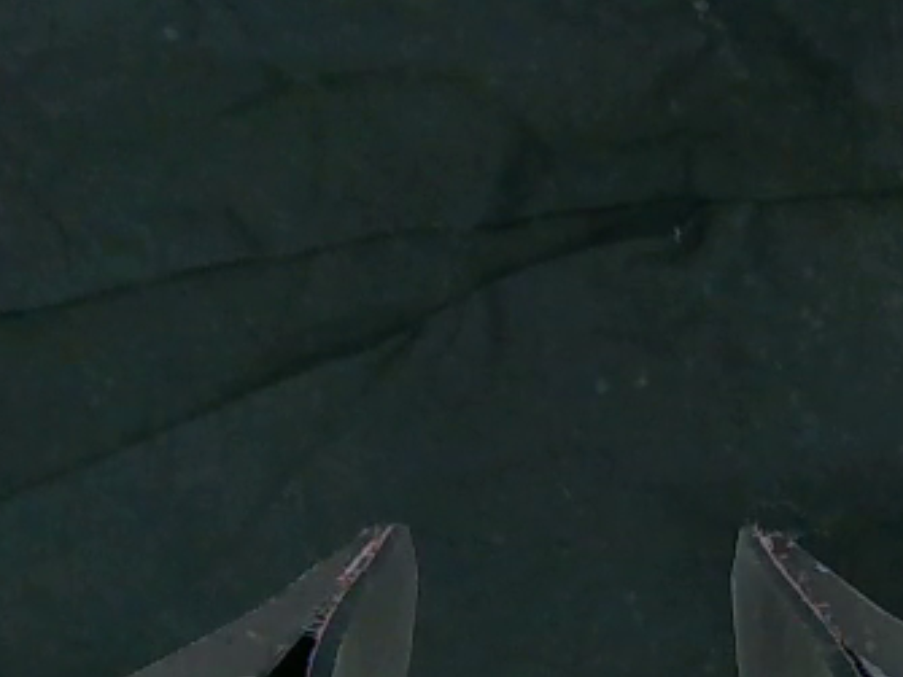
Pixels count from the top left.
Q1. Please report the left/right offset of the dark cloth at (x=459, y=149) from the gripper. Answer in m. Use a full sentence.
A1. Seen from the wrist camera, the dark cloth at (x=459, y=149) is offset from the fingertips by 0.024 m left.

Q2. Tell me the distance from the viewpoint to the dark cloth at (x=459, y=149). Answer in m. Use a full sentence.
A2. Looking through the camera, the dark cloth at (x=459, y=149) is about 0.232 m away.

